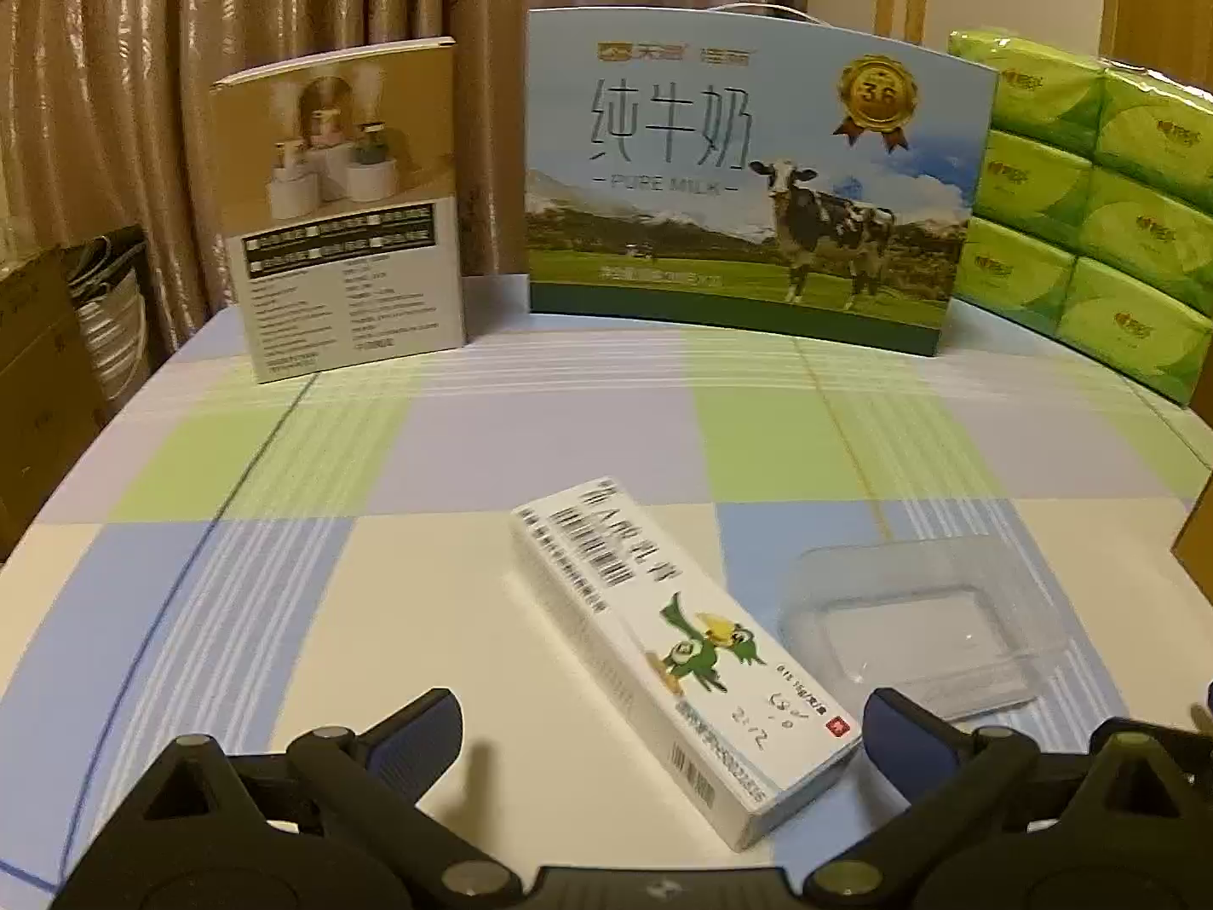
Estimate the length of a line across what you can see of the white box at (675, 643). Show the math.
Real size ≈ 4.4 cm
Endpoints: (612, 697), (731, 598)
Size in pixels = √((731 − 612)² + (697 − 598)²) = 155 px
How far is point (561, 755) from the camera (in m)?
0.17
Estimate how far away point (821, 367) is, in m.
0.36
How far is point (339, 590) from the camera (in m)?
0.21
